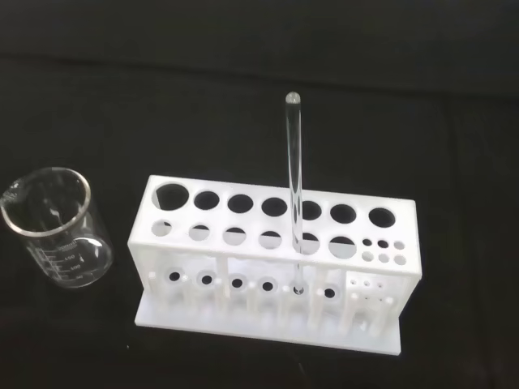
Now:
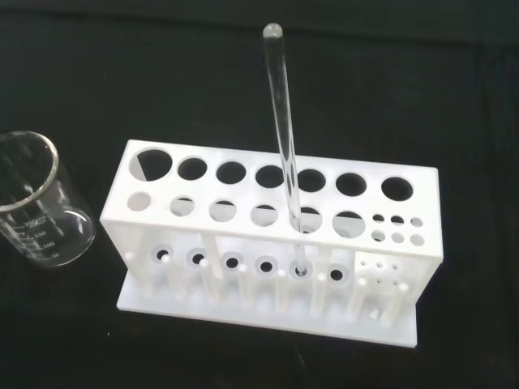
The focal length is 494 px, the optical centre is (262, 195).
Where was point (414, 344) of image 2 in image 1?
[398, 352]
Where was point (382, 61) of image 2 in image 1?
[364, 106]
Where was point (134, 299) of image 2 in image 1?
[151, 316]
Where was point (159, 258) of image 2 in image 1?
[174, 278]
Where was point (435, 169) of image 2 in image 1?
[413, 201]
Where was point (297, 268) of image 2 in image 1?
[295, 287]
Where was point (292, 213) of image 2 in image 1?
[295, 237]
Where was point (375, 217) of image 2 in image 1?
[364, 241]
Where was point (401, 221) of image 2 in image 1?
[386, 244]
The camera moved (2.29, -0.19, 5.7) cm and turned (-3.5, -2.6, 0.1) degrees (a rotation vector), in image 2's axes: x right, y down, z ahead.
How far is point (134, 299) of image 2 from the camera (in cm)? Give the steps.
Match in image 1: (151, 316)
Lens distortion: small
Corrected for the turn = (151, 316) rotated by (3.5, 2.6, -0.1) degrees = (176, 284)
Disparity in x = 176 − 134 = 42 px
Pixels from centre = 176 − 262 = -86 px
Depth = (focal length × move right − pixels from centre × move ahead) / disparity = (494 × 2.29 − (-86) × 5.7) / 42 = (1131.26 − (-490.2)) / 42 = 1621.46 / 42 = 38.6 cm
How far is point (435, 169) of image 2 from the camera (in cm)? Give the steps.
Match in image 1: (413, 201)
Lens distortion: small
Corrected for the turn = (413, 201) rotated by (3.5, 2.6, -0.1) degrees = (438, 170)
Disparity in x = 438 − 435 = 3 px, too small to triangulate
Estimated depth ≈ 35.1 cm
